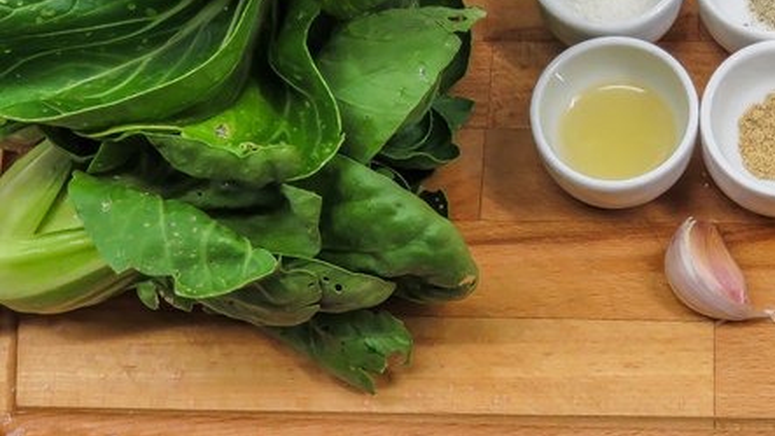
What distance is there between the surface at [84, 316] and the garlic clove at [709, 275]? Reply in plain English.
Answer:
roughly 0.229 m
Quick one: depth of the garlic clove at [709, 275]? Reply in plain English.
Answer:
0.721 m or so.
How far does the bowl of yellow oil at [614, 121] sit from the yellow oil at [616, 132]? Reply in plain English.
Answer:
Approximately 0.005 m.
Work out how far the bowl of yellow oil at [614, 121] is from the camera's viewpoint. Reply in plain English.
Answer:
Depth: 0.754 m.
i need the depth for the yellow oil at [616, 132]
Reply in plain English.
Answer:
Around 0.752 m.
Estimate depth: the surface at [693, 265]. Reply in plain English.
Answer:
It's roughly 0.721 m from the lens.
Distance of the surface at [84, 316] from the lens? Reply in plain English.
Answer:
Roughly 0.746 m.
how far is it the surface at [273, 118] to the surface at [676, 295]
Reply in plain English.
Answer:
Roughly 0.163 m in a straight line.
